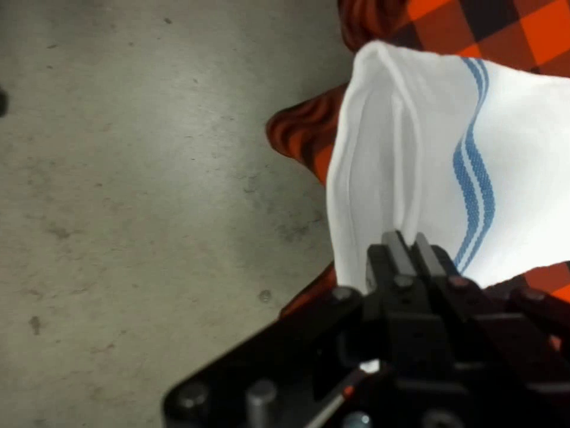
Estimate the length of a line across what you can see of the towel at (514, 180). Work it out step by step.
Actual size ≈ 9.7 cm
Edge pixels: (514, 70), (514, 275)
Apparent size = 275 − 70 = 205 px
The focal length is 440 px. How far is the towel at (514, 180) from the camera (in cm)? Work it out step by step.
Distance = focal length × actual size / apparent size = 440 × 9.7 / 205 = 20.8 cm
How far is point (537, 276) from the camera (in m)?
0.410
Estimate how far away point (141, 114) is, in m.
1.046
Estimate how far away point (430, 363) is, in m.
0.089
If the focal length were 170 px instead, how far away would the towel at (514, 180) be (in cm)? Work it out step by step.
Distance = focal length × actual size / apparent size = 170 × 9.7 / 205 = 8.0 cm
